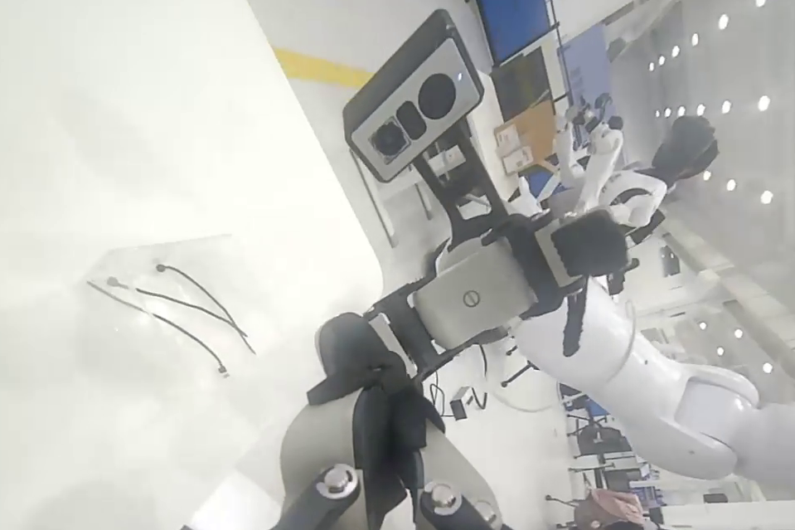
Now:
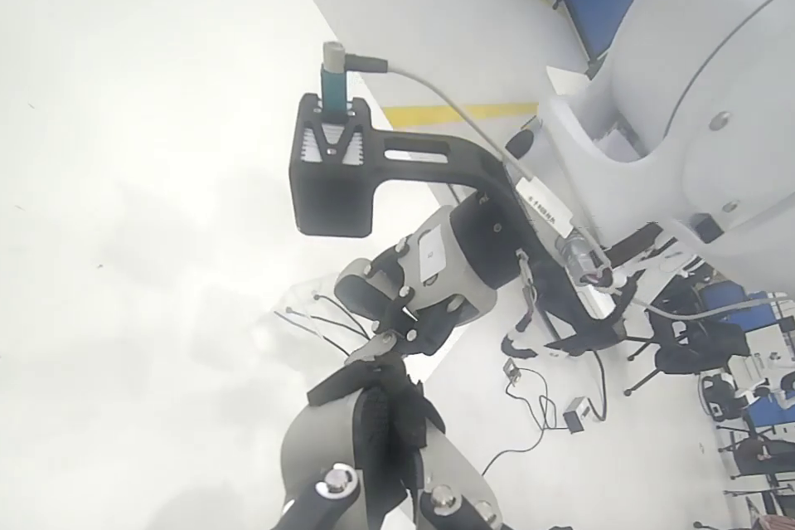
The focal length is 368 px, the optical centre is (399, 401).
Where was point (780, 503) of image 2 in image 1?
[605, 478]
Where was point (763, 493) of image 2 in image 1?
[594, 470]
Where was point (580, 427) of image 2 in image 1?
[464, 414]
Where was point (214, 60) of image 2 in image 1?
out of view
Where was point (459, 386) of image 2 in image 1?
hidden
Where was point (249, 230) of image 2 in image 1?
[45, 157]
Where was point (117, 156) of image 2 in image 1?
out of view
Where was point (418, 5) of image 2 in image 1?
out of view
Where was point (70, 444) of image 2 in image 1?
out of view
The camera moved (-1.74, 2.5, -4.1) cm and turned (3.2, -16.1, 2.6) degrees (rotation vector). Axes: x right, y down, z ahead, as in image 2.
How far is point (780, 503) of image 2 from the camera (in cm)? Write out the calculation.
In image 1: (605, 478)
Lens distortion: small
Without the rotation = (605, 478) rotated by (-3.2, 16.1, -2.6) degrees = (782, 507)
Disparity in y = 507 − 503 = 4 px, too small to triangulate
Depth ≈ 422.8 cm
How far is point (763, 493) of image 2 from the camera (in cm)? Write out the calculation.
In image 1: (594, 470)
Lens distortion: small
Without the rotation = (594, 470) rotated by (-3.2, 16.1, -2.6) degrees = (763, 496)
Disparity in y = 496 − 493 = 3 px, too small to triangulate
Depth ≈ 437.1 cm
